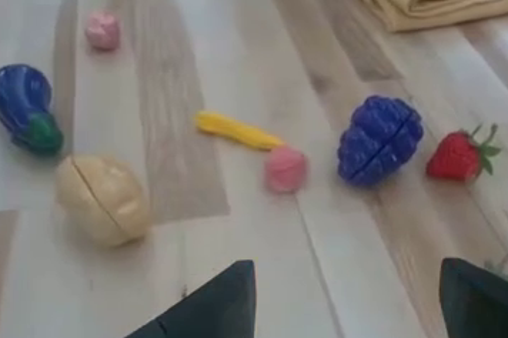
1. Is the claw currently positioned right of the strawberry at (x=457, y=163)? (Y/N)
N
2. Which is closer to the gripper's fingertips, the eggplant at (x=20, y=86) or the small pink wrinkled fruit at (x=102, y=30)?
the eggplant
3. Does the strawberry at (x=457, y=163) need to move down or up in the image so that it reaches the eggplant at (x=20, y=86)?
up
